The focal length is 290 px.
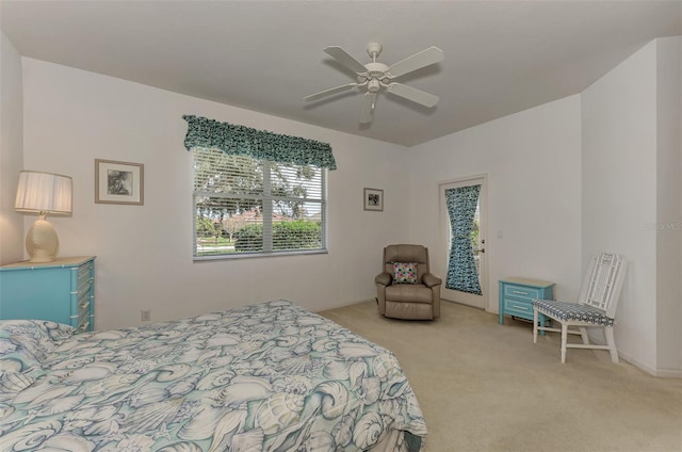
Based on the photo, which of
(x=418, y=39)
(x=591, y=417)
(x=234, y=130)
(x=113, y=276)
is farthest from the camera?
(x=234, y=130)

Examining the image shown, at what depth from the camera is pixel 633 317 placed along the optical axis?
8.66 feet

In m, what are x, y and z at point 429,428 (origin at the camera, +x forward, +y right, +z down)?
(1.84, 0.56, 1.26)

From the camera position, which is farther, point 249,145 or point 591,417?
point 249,145

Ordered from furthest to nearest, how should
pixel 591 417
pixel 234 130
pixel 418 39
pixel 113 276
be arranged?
pixel 234 130 → pixel 113 276 → pixel 418 39 → pixel 591 417

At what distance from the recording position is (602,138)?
3020 mm

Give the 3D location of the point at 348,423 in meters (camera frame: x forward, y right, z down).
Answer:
(1.32, 0.04, 0.89)

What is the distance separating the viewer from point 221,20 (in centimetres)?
215

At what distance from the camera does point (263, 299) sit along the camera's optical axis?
12.7 feet

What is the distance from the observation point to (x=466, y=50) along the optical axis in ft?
8.18

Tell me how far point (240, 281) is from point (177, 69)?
240 centimetres

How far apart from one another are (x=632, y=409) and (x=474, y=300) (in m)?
2.49

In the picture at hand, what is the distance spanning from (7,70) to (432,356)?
4.34 m

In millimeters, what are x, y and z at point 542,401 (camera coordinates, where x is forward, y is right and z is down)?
(2096, 1437, 1248)

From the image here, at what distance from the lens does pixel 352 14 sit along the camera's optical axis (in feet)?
6.79

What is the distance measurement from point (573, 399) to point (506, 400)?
18.8 inches

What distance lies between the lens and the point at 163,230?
3250mm

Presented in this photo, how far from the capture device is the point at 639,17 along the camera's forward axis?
212 centimetres

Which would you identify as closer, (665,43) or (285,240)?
(665,43)

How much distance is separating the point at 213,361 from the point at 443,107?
363 cm

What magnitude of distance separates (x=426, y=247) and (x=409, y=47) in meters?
3.08

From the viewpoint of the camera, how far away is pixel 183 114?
334 centimetres
